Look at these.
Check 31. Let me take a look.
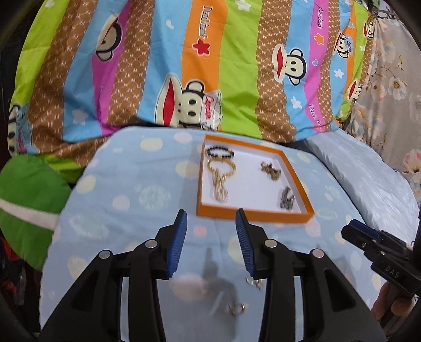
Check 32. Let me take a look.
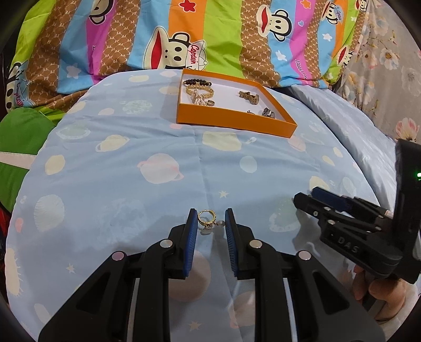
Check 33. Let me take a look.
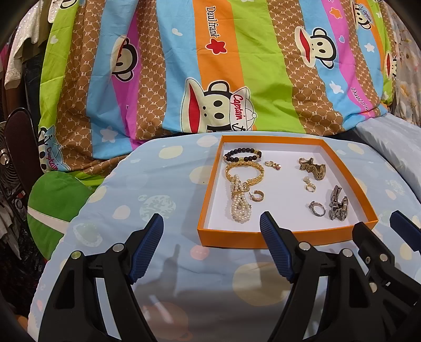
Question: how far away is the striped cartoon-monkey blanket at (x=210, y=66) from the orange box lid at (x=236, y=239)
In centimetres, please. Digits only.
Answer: 45.4

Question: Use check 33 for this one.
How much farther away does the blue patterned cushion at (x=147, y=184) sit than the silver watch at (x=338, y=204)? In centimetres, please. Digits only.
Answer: 9.0

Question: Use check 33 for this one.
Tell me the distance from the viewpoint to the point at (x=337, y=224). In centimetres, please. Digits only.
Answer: 14.5

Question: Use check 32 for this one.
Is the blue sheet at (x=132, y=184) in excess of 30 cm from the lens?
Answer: nope

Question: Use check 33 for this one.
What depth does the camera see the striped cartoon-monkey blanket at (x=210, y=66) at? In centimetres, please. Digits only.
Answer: 40.3

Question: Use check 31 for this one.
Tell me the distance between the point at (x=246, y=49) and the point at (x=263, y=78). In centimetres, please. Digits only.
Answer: 12.9

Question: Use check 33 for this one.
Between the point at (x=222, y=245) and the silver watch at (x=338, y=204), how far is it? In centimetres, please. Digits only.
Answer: 15.7

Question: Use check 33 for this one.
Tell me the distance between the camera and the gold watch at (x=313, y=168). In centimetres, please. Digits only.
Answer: 22.5

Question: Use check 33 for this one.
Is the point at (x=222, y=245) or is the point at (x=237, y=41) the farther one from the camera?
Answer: point at (x=237, y=41)

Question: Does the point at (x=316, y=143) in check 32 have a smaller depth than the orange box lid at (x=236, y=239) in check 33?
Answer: nope

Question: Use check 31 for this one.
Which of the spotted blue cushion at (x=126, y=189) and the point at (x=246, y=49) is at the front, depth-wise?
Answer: spotted blue cushion at (x=126, y=189)

